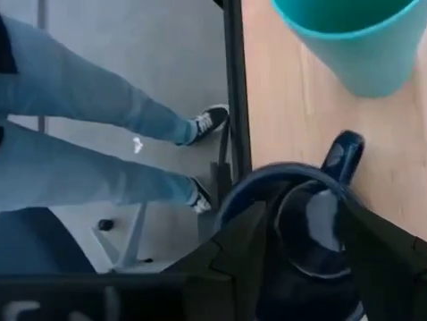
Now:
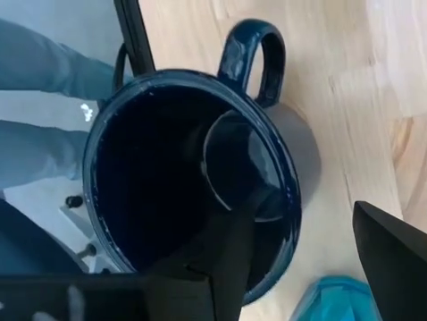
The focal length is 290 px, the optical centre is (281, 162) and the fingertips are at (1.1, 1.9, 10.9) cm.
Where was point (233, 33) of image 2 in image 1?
[337, 140]
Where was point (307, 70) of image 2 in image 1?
[374, 163]
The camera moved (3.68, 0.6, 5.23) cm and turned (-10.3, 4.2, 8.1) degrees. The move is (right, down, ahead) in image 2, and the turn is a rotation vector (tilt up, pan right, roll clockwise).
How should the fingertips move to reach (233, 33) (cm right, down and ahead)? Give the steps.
Same point in image 1: (337, 140)
Lens distortion: small
Without the rotation = (337, 140) rotated by (10.3, -4.2, -8.1) degrees = (309, 81)
Disparity in x = 309 - 233 = 76 px
Pixels from centre = 309 - 281 = 28 px
Depth = (focal length * move right - pixels from centre * move ahead) / disparity = (290 * 3.68 - 28 * 5.23) / 76 = (1067.2 - 146.44) / 76 = 920.76 / 76 = 12.1 cm
Right of the camera = (x - centre x) * depth / focal length = (233 - 281) * 12.1 / 290 = -2.0 cm
Down from the camera = (y - centre y) * depth / focal length = (33 - 162) * 12.1 / 290 = -5.4 cm
From the fingertips = (right, down, depth) - fingertips = (-2.0, -5.4, 12.1) - (1.1, 1.9, 10.9) = (-3.1, -7.3, 1.2) cm
If I closed now, would that point be between the fingertips? no
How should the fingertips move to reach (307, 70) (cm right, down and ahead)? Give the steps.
Same point in image 1: (374, 163)
Lens distortion: small
Without the rotation = (374, 163) rotated by (10.3, -4.2, -8.1) degrees = (348, 99)
Disparity in x = 348 - 307 = 41 px
Pixels from centre = 348 - 281 = 67 px
Depth = (focal length * move right - pixels from centre * move ahead) / disparity = (290 * 3.68 - 67 * 5.23) / 41 = (1067.2 - 350.41) / 41 = 716.79 / 41 = 17.5 cm
Right of the camera = (x - centre x) * depth / focal length = (307 - 281) * 17.5 / 290 = 1.6 cm
Down from the camera = (y - centre y) * depth / focal length = (70 - 162) * 17.5 / 290 = -5.6 cm
From the fingertips = (right, down, depth) - fingertips = (1.6, -5.6, 17.5) - (1.1, 1.9, 10.9) = (0.5, -7.5, 6.6) cm
If I closed now, would that point be between the fingertips? no
